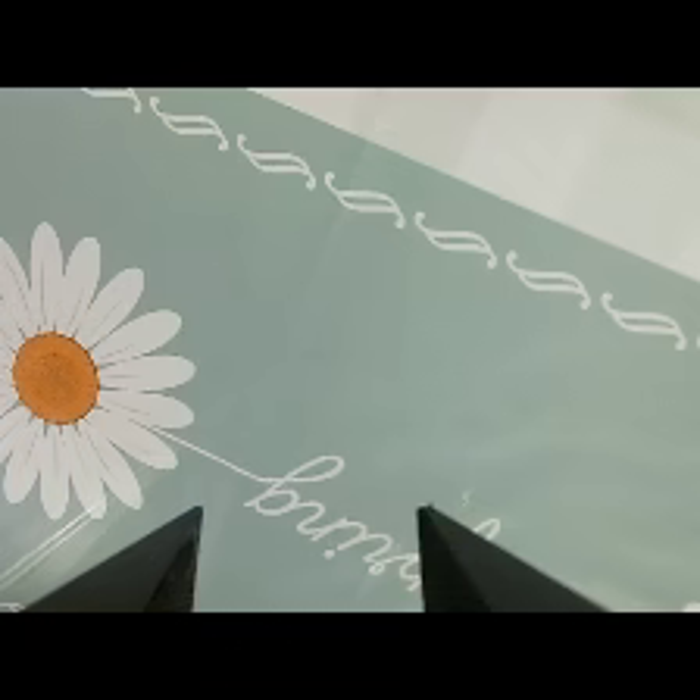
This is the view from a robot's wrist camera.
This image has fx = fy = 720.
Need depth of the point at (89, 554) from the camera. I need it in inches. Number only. 12.5
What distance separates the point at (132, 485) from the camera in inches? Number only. 11.9
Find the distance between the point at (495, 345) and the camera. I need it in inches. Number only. 10.1
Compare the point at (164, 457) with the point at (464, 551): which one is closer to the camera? point at (464, 551)
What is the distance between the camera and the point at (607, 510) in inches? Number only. 10.4
